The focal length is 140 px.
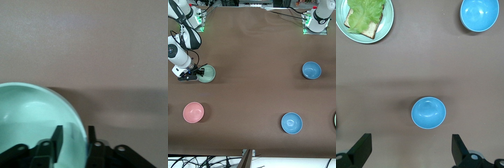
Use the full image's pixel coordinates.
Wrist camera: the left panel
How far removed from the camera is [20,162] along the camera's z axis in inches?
4.05

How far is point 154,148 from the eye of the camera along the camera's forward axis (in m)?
0.182

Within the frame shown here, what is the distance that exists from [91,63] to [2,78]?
0.121m

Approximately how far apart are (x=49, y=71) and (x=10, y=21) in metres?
0.079

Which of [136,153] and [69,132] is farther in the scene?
[69,132]

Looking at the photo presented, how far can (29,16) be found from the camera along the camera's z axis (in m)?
0.169

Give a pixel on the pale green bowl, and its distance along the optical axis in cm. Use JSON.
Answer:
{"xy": [17, 116], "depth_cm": 16.8}

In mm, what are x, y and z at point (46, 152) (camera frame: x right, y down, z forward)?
(-29, 53, 105)

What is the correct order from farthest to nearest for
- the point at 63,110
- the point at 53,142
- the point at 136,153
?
the point at 63,110, the point at 53,142, the point at 136,153

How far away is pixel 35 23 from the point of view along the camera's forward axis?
6.66 inches

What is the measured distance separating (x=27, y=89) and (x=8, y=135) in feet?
0.221

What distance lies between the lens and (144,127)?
179 mm

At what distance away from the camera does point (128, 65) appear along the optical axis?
169 millimetres

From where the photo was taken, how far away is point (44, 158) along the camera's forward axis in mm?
91

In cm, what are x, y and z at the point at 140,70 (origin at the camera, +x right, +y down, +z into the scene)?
(7.1, -1.6, 16.9)

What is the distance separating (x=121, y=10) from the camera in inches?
6.32

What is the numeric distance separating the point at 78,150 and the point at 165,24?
18.1cm

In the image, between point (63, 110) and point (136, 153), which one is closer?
point (136, 153)
